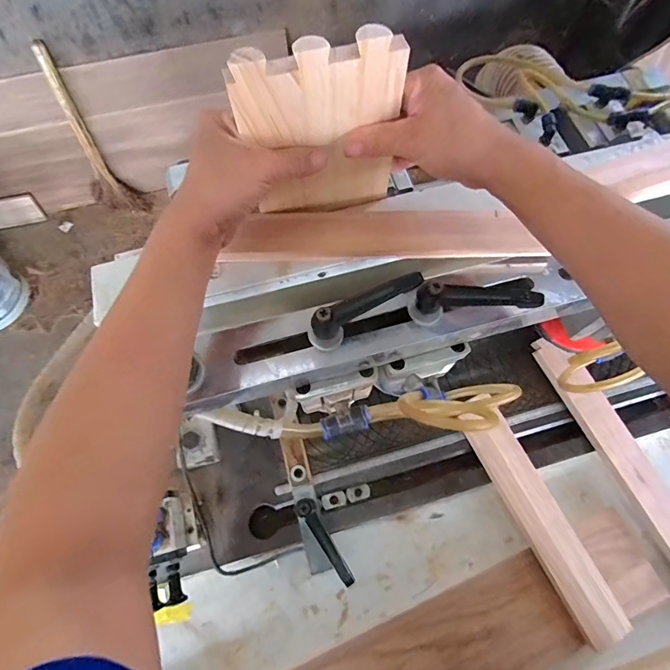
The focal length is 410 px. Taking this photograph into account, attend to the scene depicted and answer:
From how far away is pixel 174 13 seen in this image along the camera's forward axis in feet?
4.034

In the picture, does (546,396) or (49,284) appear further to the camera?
(49,284)

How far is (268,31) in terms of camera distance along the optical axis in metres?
1.356

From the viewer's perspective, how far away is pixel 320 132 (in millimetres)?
304

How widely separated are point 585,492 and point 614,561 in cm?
7.4

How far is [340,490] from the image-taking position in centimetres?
48.1

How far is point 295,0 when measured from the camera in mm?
1309

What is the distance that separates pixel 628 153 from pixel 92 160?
5.233 feet

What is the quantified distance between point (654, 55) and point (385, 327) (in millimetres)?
1478

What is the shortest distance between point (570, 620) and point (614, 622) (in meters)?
0.042

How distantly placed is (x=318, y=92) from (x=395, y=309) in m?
0.175

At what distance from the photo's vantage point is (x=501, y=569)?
463 mm

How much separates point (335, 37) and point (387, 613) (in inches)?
69.01

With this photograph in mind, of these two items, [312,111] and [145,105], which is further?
[145,105]

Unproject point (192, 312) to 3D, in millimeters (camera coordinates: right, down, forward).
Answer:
(-93, -15, 270)

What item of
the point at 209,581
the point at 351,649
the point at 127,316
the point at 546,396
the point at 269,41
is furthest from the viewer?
the point at 269,41

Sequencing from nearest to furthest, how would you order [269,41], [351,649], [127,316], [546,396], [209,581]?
[127,316] < [351,649] < [209,581] < [546,396] < [269,41]

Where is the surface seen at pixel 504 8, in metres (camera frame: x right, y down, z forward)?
(0.598, -1.151, 1.456)

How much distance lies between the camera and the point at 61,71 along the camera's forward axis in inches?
49.65

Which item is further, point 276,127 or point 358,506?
point 358,506

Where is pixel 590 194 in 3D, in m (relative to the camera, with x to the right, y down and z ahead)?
(0.158, -0.087, 0.255)

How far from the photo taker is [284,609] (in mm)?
455

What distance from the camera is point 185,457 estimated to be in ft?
1.511
